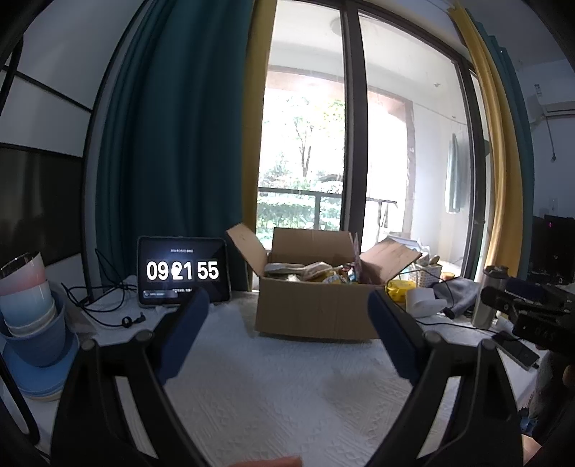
The scene depth at the surface at [203, 377] is 28.1 cm.
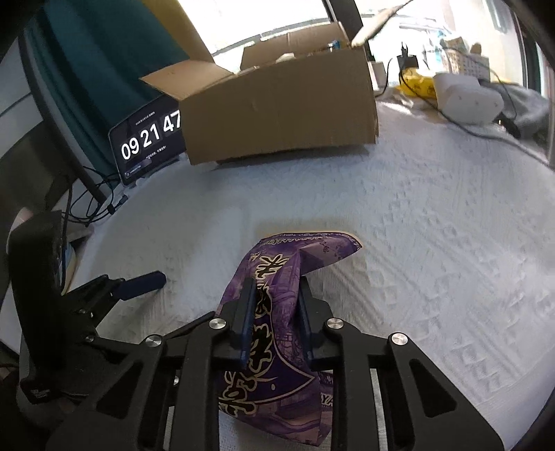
The scene depth at the surface at [147, 238] is 27.0 cm.
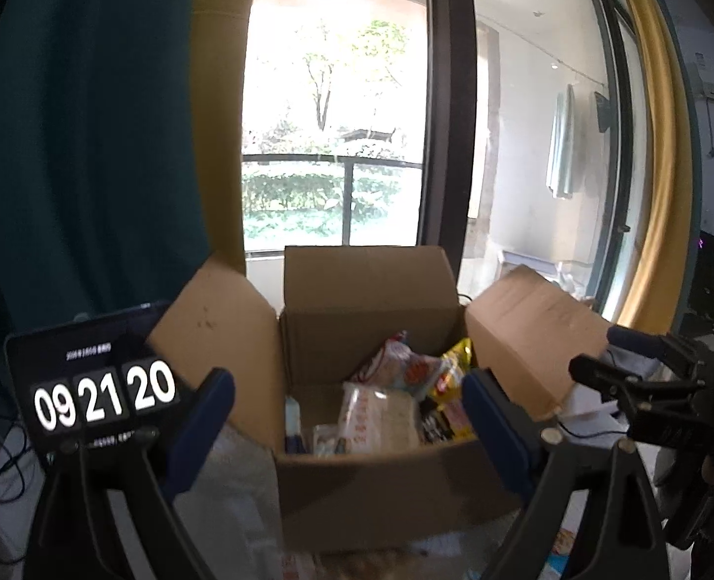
The scene depth at the surface at [291, 263] is 43.0 cm.
